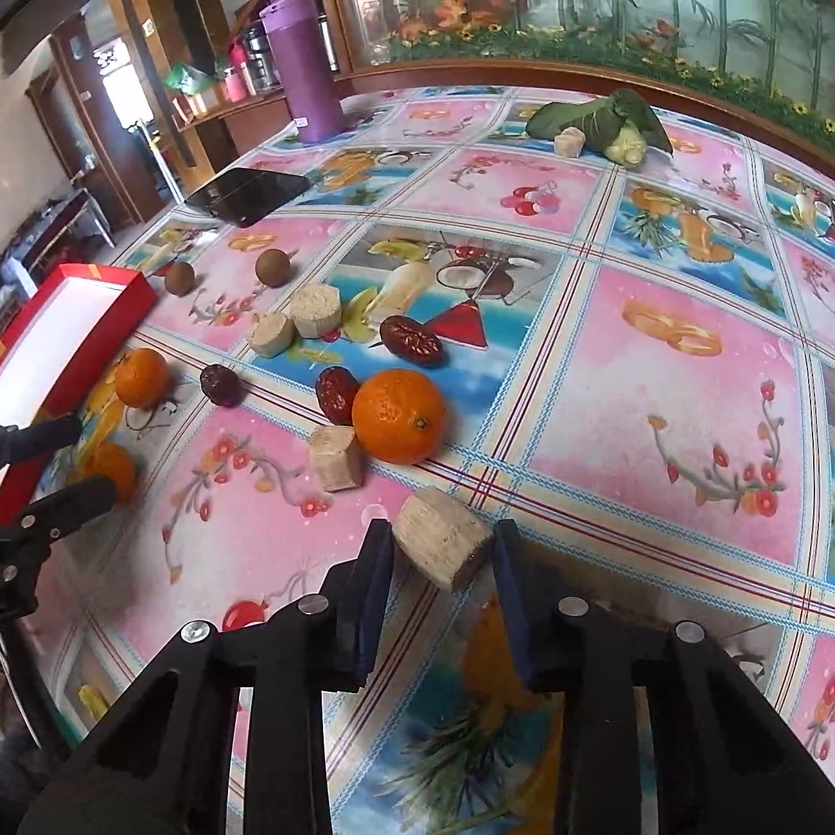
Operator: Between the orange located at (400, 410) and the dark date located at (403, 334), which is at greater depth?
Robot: The dark date.
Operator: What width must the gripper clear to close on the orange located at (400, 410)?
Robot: 32 millimetres.
